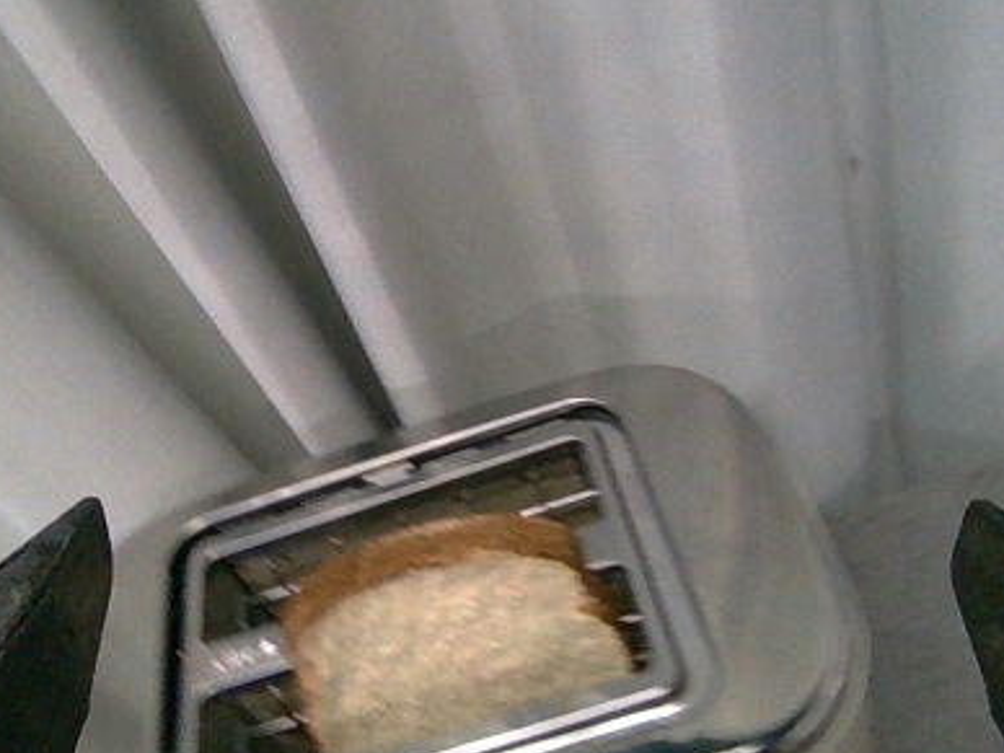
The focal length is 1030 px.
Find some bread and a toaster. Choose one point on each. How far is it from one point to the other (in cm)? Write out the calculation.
Bread: pixel (438, 658), depth ≈ 29.5 cm
Toaster: pixel (738, 570), depth ≈ 29.5 cm
Offset in the image plane ≈ 9.0 cm
Depth offset = 29.5 − 29.5 = 0.0 cm
Distance = √(offset in the image plane² + depth offset²) = √(9.0² + 0.0²) = 9.0 cm
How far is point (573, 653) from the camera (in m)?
0.289
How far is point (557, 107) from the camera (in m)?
0.417
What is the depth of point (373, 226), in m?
0.400
